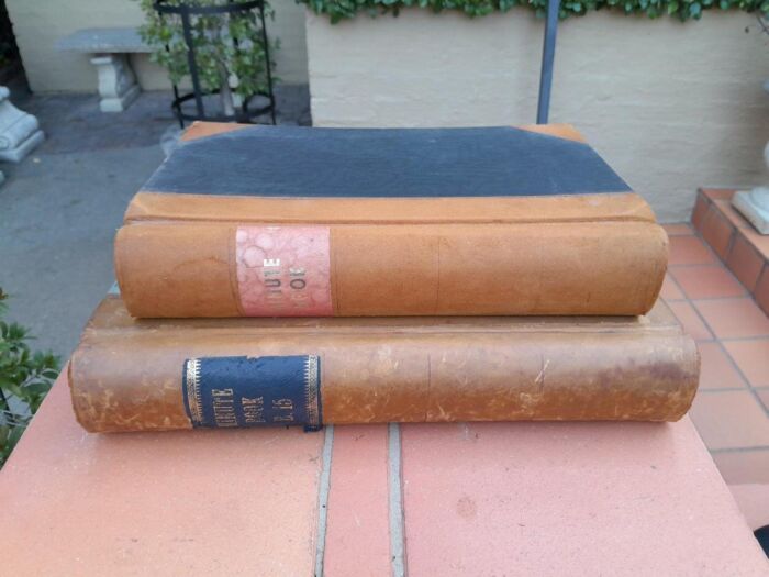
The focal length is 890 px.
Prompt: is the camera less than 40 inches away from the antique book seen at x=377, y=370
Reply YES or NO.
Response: YES

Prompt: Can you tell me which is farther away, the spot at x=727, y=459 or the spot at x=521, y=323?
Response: the spot at x=727, y=459

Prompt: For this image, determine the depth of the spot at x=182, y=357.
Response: 19.5 inches

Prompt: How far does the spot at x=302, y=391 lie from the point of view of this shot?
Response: 19.5 inches

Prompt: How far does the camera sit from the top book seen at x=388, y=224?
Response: 20.2 inches

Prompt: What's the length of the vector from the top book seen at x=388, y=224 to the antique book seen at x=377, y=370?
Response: 3.3 inches

